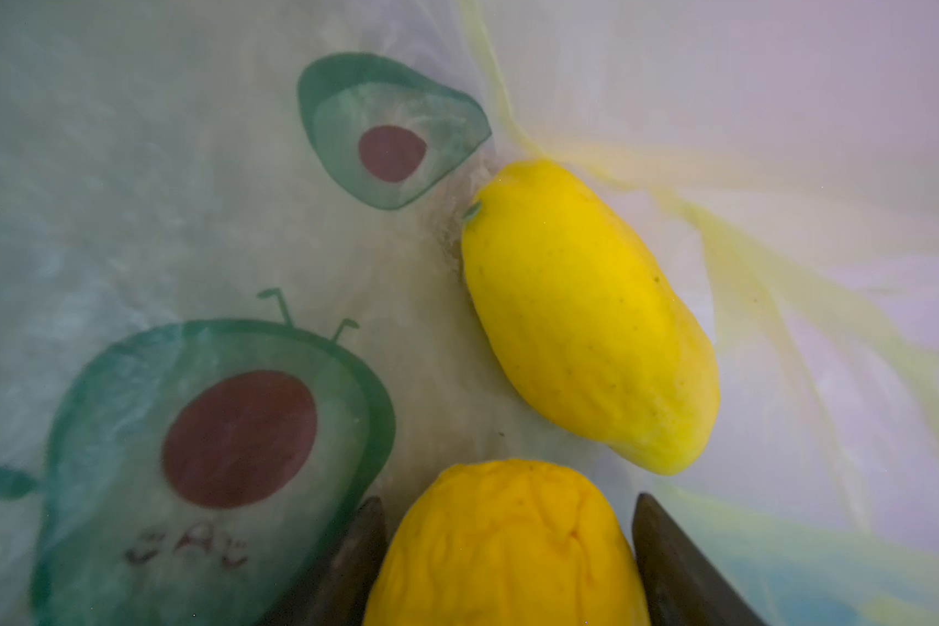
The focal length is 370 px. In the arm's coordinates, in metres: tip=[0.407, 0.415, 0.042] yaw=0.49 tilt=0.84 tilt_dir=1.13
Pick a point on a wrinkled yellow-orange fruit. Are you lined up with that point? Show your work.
Wrinkled yellow-orange fruit: pixel (506, 554)
Going straight down, the gripper lands at: (501, 516)
Error right in the picture ~ -0.018 m
Error up in the picture ~ 0.009 m (as if seen from straight overhead; perspective puts the point's pixel below the landing spot)
Picture right, in the arm's axes = (cos(yaw), sin(yaw)) = (cos(0.49), sin(0.49)) = (0.882, 0.471)
Picture up, in the arm's axes = (-sin(yaw), cos(yaw)) = (-0.471, 0.882)
Move = error right * picture right + error up * picture up = -0.018 * (0.882, 0.471) + 0.009 * (-0.471, 0.882) = (-0.020, -0.001) m
New position = tip + move = (0.407, 0.415) + (-0.020, -0.001) = (0.387, 0.414) m
Distance to move = sqrt((-0.020)**2 + (-0.001)**2) = 0.02002 m
Lined up (within 0.02 m)? 0.02002 >= 0.02, so no
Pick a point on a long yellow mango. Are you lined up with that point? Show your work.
Long yellow mango: pixel (585, 321)
Going straight down, the gripper lands at: (501, 516)
Error right in the picture ~ 0.012 m
Error up in the picture ~ 0.047 m
Picture right, in the arm's axes = (cos(yaw), sin(yaw)) = (cos(0.49), sin(0.49)) = (0.882, 0.471)
Picture up, in the arm's axes = (-sin(yaw), cos(yaw)) = (-0.471, 0.882)
Move = error right * picture right + error up * picture up = 0.012 * (0.882, 0.471) + 0.047 * (-0.471, 0.882) = (-0.012, 0.047) m
New position = tip + move = (0.407, 0.415) + (-0.012, 0.047) = (0.395, 0.462) m
Distance to move = sqrt((-0.012)**2 + 0.047**2) = 0.049 m
Lined up (within 0.02 m)? 0.049 >= 0.02, so no
